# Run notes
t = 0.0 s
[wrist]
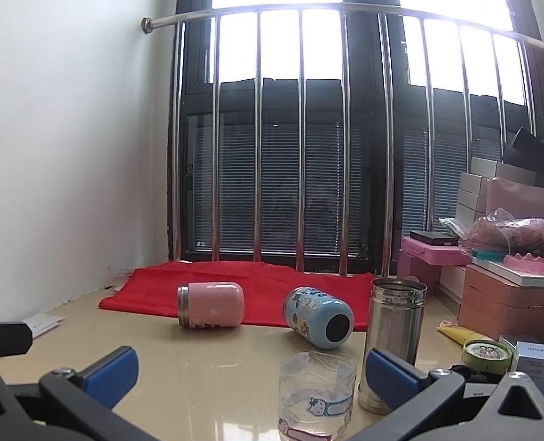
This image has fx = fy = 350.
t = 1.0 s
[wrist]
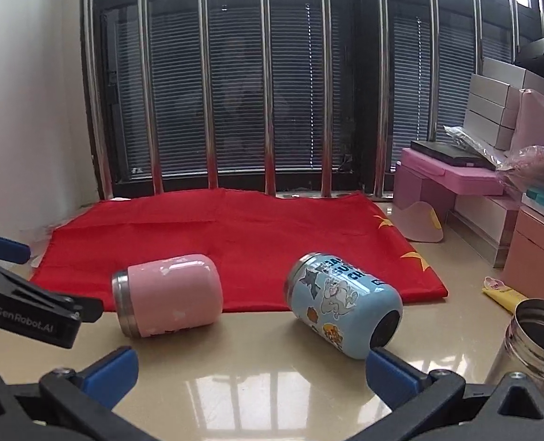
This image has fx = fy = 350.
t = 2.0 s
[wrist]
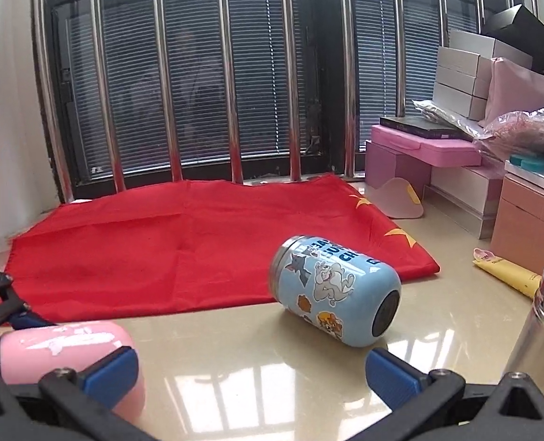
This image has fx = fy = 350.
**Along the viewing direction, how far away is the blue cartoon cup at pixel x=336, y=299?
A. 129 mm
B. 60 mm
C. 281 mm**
C

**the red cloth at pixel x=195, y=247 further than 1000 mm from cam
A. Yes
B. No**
B

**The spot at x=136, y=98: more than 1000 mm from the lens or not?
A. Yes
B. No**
B

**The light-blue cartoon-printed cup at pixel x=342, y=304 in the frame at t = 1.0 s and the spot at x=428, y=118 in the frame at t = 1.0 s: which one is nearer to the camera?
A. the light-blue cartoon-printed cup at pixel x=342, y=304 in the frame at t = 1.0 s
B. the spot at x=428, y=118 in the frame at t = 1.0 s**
A

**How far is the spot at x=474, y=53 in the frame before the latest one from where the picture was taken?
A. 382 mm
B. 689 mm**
B

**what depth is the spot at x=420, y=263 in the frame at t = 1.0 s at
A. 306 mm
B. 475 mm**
B

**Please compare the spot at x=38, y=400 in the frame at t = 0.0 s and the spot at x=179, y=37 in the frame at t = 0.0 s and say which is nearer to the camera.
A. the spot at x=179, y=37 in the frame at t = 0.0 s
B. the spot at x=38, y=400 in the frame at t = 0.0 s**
B

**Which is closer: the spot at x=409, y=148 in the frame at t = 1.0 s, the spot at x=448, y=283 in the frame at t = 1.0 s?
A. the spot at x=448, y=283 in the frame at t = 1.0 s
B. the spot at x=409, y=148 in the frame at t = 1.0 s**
A

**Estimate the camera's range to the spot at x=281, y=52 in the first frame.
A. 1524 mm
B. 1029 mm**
B

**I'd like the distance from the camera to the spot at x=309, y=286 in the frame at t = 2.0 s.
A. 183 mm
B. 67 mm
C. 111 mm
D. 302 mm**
D

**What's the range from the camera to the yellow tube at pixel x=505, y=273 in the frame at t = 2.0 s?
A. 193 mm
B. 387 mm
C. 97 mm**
B

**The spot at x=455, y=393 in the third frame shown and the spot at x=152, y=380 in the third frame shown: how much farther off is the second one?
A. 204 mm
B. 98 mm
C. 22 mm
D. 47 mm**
A

